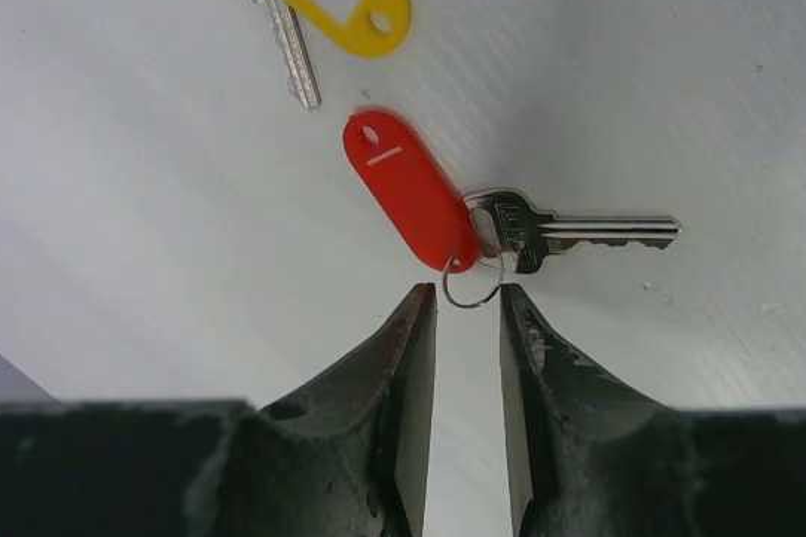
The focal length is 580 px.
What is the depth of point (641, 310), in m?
0.143
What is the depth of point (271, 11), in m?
0.132
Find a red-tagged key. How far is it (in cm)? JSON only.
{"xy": [387, 153], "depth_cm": 14.0}
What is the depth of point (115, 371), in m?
0.338
